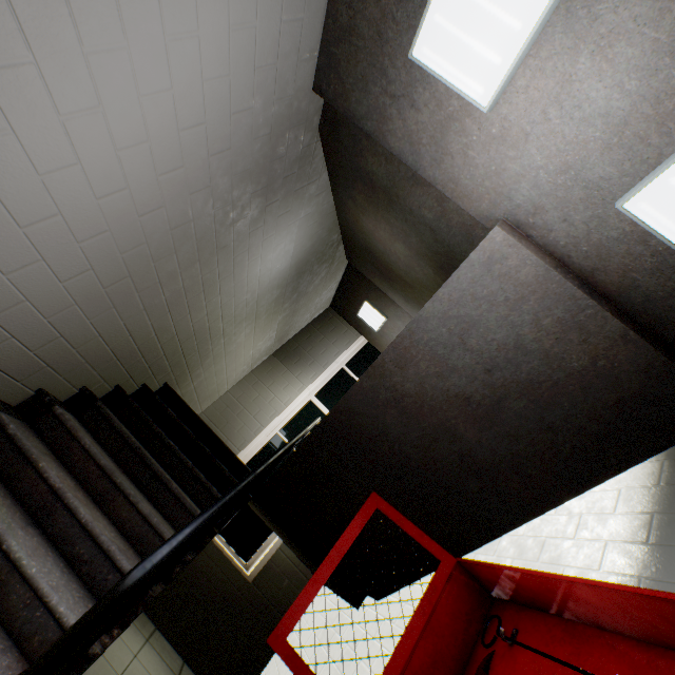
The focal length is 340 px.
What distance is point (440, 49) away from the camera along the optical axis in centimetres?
162

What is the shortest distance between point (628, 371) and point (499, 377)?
631 mm

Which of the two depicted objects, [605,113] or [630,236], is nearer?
[605,113]

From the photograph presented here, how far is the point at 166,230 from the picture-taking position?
2127 mm

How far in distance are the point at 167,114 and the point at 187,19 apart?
0.38 meters

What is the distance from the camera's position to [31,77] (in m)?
1.17

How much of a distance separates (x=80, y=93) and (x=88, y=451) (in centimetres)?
198

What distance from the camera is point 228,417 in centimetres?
538

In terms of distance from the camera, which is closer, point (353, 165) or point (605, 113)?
point (605, 113)

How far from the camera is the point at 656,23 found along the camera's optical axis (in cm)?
121

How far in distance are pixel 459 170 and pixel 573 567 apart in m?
2.25

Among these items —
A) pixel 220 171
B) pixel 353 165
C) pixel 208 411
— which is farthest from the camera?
pixel 208 411

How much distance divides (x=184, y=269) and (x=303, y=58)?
5.18 feet

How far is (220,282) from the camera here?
10.0ft

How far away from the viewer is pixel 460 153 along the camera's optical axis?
1.88m

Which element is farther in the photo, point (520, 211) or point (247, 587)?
point (247, 587)

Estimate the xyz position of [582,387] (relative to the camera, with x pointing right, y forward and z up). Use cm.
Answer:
(141, 194, -29)

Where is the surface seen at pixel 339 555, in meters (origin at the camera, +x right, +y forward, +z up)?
(0.01, 2.09, -1.35)

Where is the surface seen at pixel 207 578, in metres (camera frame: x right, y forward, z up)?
(-1.69, 4.39, -3.13)

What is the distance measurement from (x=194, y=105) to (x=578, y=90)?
1.77m

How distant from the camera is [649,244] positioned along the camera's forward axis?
1.59 meters

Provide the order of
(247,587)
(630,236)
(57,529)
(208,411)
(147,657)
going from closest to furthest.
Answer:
(630,236) → (57,529) → (147,657) → (247,587) → (208,411)

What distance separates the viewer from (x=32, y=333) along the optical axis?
1904 millimetres
